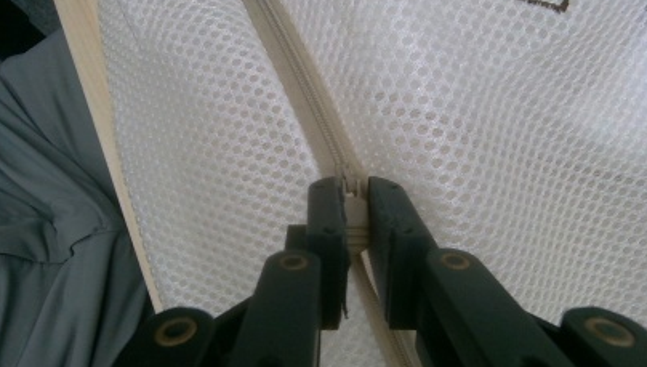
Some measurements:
1. For this image, determine the depth of the point at (x=215, y=157). I need it in cm.
10.5 centimetres
2. What is the distance between the point at (x=564, y=5) and the point at (x=215, y=157), measured point to point? I need it in cm.
12.9 centimetres
3. Which is closer: the point at (x=116, y=313), the point at (x=471, y=52)?
the point at (x=471, y=52)
4. So how far away from us is the point at (x=396, y=244) in this picture? I need it in cm.
7.4 centimetres
5. What's the camera depth reading for the point at (x=564, y=5)? I need it in cm.
12.0 centimetres
6. The point at (x=249, y=101) — depth? I need it in cm.
10.2 centimetres
7. the depth at the point at (x=157, y=263)? I need it in cm.
13.4 centimetres
8. Kindly provide the distance between the point at (x=249, y=101) and the point at (x=116, y=313). I need it in cm.
19.3 centimetres
